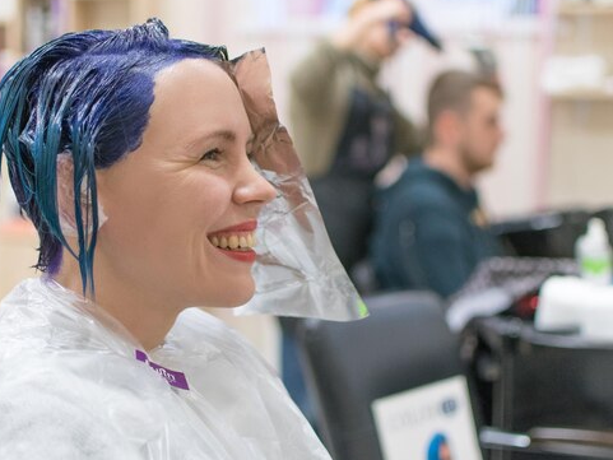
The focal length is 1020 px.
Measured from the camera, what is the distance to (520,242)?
10.2 feet

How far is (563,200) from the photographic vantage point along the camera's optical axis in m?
4.01

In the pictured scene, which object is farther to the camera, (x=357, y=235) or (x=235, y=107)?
(x=357, y=235)

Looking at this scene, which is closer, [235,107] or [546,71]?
[235,107]

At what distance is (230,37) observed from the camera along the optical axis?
4.21 m

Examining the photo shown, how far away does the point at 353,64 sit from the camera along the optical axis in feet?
10.2

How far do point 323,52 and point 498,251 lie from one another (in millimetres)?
805

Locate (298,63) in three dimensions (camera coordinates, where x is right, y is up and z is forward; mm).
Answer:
(-23, 507, 3088)

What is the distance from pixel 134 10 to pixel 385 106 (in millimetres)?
1425

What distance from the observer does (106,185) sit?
3.06 ft

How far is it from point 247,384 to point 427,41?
2.27 meters

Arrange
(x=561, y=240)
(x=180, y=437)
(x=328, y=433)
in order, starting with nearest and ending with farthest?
(x=180, y=437), (x=328, y=433), (x=561, y=240)

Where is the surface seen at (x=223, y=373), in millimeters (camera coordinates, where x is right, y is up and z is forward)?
(-88, -153, 1083)

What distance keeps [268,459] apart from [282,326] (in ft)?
6.37

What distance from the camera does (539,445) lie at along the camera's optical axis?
2.16m

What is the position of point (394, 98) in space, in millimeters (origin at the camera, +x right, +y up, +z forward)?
(312, 466, 3614)

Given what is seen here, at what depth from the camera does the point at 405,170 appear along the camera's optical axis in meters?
3.04

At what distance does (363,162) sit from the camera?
123 inches

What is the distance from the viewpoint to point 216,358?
1097 millimetres

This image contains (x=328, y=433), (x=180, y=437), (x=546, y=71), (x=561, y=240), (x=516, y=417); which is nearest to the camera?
(x=180, y=437)

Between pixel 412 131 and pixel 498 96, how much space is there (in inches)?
12.1

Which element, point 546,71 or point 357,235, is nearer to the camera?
point 357,235

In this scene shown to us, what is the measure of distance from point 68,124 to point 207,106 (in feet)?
0.43
